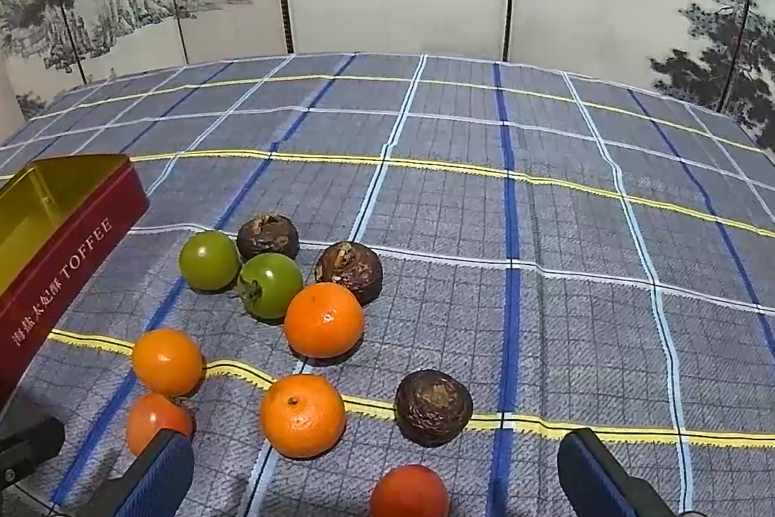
Query: Turn this picture upside down. Is the smooth orange fruit at 166,362 then on the left or right of the orange mandarin at 324,319?
A. right B. left
Result: A
Query: Suppose a robot labels objects in order along a horizontal pass, and the orange mandarin at 324,319 gets an earlier label than the smooth orange fruit at 166,362. Did it start at the right or left?
A. right B. left
Result: A
Query: Cropping in from just one edge, from which edge, bottom or top, would the smooth orange fruit at 166,362 survive longer than the small red tomato at 409,503?
A. bottom B. top
Result: A
